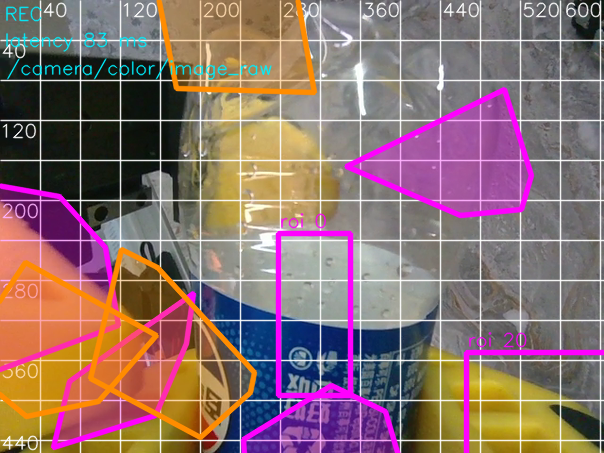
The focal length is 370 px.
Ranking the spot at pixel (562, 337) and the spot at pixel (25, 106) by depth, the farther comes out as the spot at pixel (562, 337).
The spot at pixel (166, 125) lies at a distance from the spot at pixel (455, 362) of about 13 cm.
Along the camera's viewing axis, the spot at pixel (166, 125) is 15 cm out.
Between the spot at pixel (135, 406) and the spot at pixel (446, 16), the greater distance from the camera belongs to the spot at pixel (446, 16).
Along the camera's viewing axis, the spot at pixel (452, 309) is 35 cm out.
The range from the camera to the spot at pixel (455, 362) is 8 cm.
